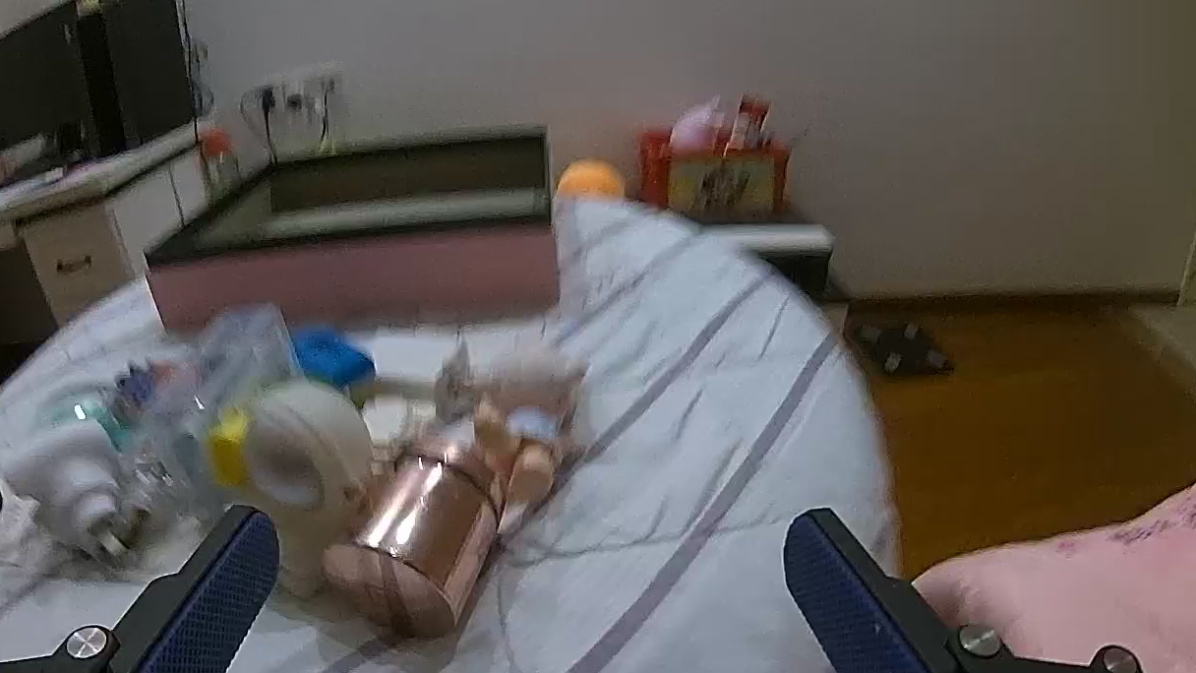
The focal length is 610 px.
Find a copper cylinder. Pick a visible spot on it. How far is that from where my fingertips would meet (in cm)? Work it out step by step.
Where the fingertips would meet: at (532, 509), depth ≈ 12.9 cm
Copper cylinder: at (410, 567), depth ≈ 16.5 cm
Forward = object depth - fingertip depth = 16.5 - 12.9 = 3.6 cm
Right of the fingertips ≈ -3.5 cm
Down from the fingertips ≈ 2.9 cm
Total distance = √(forward² + right² + down²) = √(3.6² + (-3.5)² + 2.9²) = 5.8 cm
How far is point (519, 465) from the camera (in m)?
0.22
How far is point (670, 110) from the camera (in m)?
1.40
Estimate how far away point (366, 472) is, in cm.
19.2
